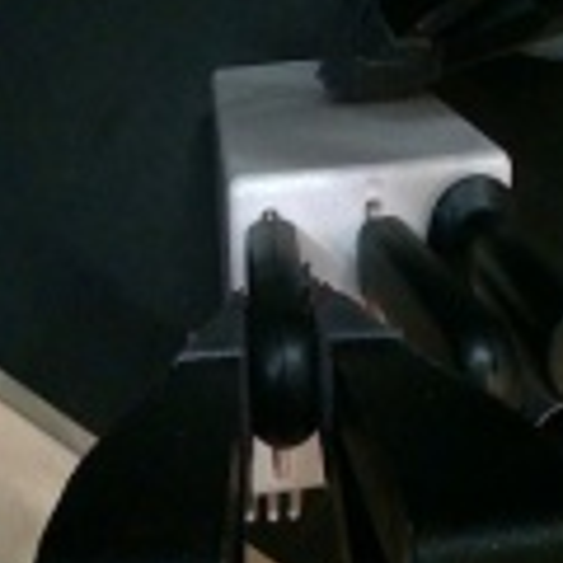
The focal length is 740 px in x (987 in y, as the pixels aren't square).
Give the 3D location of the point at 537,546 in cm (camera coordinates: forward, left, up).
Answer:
(7.4, -2.5, -1.9)

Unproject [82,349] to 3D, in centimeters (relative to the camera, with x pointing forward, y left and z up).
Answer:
(30.6, 8.3, -2.1)

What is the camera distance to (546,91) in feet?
1.084

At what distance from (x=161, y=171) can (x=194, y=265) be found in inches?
1.36

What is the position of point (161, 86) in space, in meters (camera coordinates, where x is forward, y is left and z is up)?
(0.323, 0.053, 0.065)

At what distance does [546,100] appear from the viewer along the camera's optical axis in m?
0.330

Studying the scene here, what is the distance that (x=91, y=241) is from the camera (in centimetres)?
31.2

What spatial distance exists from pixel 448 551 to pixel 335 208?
0.119 m

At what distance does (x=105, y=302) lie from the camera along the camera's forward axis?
0.309 m

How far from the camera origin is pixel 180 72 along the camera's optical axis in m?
0.324

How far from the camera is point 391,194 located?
0.189 meters

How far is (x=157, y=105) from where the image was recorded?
321 millimetres

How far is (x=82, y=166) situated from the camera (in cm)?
31.6

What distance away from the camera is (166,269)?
1.023 feet

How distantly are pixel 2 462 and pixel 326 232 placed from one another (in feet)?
0.306
